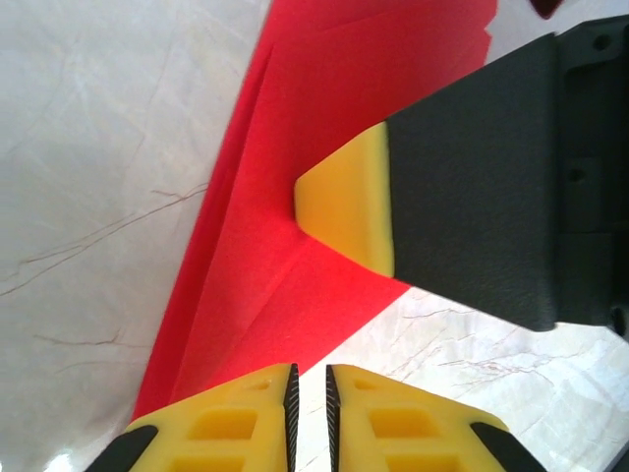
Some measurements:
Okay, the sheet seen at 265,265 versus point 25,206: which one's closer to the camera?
point 25,206
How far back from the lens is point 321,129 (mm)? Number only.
121
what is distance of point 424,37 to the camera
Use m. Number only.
0.141
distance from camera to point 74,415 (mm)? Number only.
92
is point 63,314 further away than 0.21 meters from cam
Nope.
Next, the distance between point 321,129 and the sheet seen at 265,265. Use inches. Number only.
1.8
